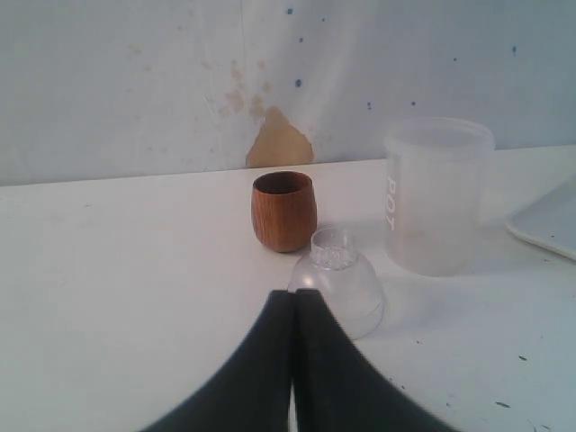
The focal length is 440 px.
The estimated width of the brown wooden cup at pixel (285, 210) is 7.3 centimeters.
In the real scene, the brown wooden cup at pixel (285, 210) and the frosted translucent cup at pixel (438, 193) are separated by 15.5 centimeters, point to point.
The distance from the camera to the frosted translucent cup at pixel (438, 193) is 41.4 centimeters.
